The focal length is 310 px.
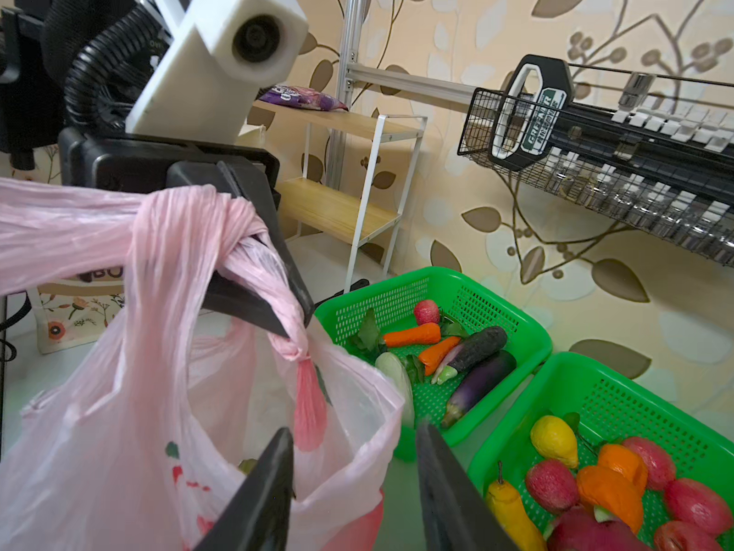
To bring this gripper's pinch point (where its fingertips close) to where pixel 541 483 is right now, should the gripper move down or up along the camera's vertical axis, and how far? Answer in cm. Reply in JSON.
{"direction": "down", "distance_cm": 18.4}

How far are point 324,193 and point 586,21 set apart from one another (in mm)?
531

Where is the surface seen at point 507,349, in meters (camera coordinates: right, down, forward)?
(0.262, 0.129, 0.592)

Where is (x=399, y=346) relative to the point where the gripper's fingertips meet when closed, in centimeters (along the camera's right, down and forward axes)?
(6.5, 7.5, 48.2)

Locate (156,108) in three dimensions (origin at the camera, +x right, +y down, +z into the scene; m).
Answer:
(-0.090, -0.067, 0.126)

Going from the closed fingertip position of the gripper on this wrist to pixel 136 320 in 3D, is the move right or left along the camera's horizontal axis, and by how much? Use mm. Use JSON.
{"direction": "left", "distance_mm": 72}

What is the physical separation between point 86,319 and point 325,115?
48.4 centimetres

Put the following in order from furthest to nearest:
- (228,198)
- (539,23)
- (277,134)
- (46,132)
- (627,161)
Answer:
1. (277,134)
2. (539,23)
3. (627,161)
4. (46,132)
5. (228,198)

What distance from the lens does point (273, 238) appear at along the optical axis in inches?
5.34

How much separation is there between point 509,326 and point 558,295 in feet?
0.325

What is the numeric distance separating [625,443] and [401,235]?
0.549m

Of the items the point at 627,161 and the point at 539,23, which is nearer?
the point at 627,161

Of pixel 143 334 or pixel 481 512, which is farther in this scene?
pixel 143 334

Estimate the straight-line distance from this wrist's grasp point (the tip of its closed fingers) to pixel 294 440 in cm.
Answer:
4.9

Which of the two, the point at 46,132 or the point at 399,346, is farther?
the point at 399,346

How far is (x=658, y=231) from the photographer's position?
34.1 cm

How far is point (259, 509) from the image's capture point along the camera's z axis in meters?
0.065

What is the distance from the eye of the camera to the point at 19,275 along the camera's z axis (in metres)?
0.083

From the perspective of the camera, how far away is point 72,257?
90 millimetres

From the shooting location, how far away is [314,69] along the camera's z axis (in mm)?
762

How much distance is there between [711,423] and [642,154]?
1.337 ft

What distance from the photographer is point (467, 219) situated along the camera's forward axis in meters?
0.669

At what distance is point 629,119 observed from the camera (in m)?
0.339

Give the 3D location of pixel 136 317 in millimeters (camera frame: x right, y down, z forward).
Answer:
(-76, 13, 99)

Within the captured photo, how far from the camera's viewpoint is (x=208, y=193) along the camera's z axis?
11.6 cm

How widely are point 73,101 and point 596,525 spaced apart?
1.568 ft

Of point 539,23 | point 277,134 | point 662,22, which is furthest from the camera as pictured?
point 277,134
